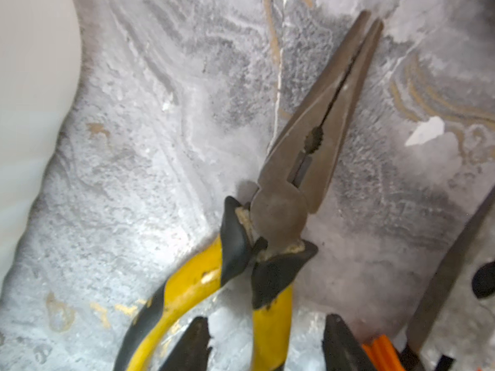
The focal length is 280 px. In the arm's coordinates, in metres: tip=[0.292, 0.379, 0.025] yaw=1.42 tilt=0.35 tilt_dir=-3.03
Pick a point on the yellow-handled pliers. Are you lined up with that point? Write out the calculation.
Yellow-handled pliers: at (264, 229)
Going straight down, the gripper lands at: (272, 333)
Gap right in the image ≈ -0.002 m
Gap up in the image ≈ 0.035 m
Image right, in the arm's axes = (cos(yaw), sin(yaw)) = (cos(1.42), sin(1.42)) = (0.150, 0.989)
Image up, in the arm's axes = (-sin(yaw), cos(yaw)) = (-0.989, 0.150)
Move = gap right × image right + gap up × image up = -0.002 × (0.150, 0.989) + 0.035 × (-0.989, 0.150) = (-0.035, 0.003) m
Target = tip + move = (0.292, 0.379) + (-0.035, 0.003) = (0.257, 0.382) m
Distance to move = √((-0.035)² + 0.003²) = 0.035 m
Lined up (within 0.02 m)? 0.035 ≥ 0.02, so no
